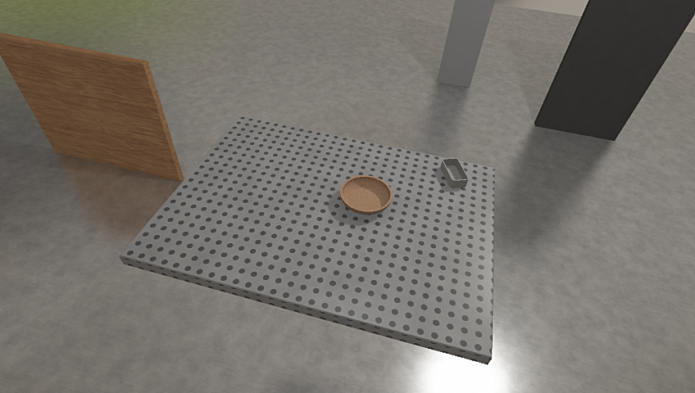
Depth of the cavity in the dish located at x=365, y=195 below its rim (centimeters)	2.2
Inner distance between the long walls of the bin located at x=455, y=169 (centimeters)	3.9
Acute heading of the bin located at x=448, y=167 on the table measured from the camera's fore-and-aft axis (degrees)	12
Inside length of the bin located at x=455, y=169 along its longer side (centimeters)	7.9
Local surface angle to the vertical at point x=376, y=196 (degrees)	89
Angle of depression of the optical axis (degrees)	44
